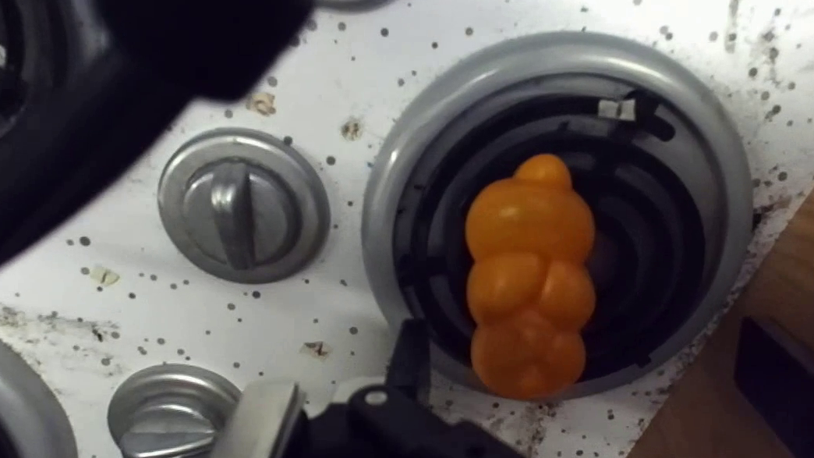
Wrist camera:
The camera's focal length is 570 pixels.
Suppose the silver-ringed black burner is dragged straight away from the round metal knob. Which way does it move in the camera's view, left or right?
Right
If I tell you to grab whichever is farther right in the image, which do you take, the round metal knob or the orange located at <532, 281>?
The orange
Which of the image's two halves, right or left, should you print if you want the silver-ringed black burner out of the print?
Left
